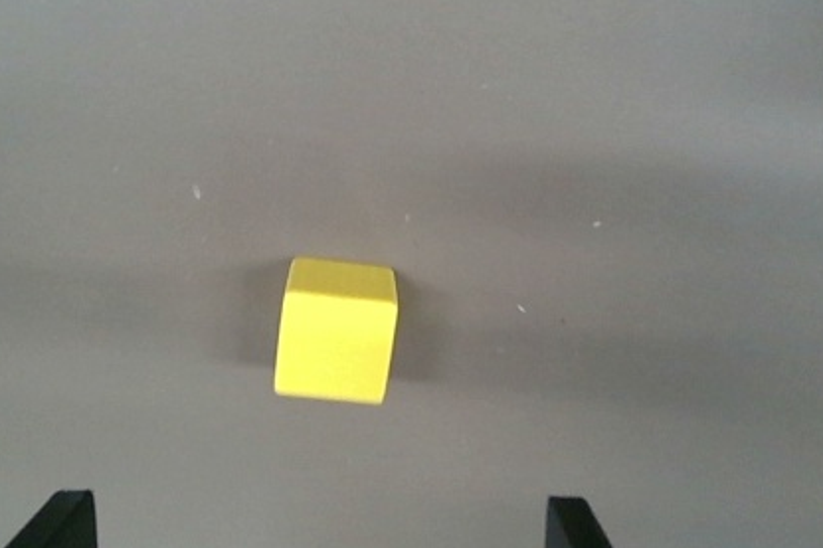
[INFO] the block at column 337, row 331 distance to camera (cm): 33.5
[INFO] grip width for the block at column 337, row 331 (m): 0.051
